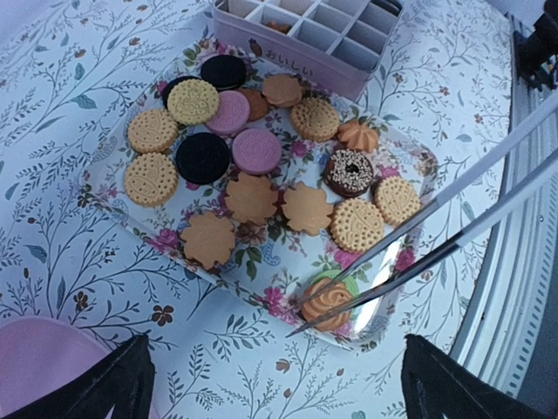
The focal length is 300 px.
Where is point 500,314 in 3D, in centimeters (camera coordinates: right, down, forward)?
(25.0, 12.1, 25.1)

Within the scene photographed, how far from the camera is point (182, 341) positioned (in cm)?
21.1

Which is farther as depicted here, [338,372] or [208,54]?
[208,54]

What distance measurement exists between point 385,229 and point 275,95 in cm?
16.0

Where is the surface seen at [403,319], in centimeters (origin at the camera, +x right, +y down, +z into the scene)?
(11.4, 10.3, 23.9)

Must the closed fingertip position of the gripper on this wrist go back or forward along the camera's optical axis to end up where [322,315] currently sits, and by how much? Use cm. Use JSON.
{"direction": "forward", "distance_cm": 10.6}

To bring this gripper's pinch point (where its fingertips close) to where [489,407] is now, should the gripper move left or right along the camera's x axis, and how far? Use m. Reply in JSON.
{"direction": "right", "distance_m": 0.050}

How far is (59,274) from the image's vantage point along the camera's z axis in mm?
210

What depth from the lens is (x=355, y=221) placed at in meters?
0.245

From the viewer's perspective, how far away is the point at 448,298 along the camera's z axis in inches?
9.83

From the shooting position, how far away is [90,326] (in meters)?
0.202

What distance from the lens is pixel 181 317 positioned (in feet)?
0.713

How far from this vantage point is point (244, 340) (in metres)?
0.218

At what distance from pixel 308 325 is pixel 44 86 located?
1.258 feet

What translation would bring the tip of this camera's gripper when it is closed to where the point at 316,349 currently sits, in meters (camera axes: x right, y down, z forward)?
(0.033, 0.066, 0.129)

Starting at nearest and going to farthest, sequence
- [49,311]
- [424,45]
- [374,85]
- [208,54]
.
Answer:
1. [49,311]
2. [208,54]
3. [374,85]
4. [424,45]

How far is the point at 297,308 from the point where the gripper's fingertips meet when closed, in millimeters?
139

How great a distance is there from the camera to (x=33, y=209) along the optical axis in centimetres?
22.2

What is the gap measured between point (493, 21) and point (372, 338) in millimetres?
699

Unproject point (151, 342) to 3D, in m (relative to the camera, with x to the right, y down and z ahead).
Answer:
(-0.100, 0.110, 0.207)

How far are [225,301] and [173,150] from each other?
0.139 m

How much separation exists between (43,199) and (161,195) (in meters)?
0.132

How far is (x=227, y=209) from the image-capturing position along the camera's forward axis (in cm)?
24.4

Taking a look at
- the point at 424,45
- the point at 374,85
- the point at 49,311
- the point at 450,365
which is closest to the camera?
the point at 450,365

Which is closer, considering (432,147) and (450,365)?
(450,365)

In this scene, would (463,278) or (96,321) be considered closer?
(96,321)

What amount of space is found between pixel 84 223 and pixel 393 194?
28.2 cm
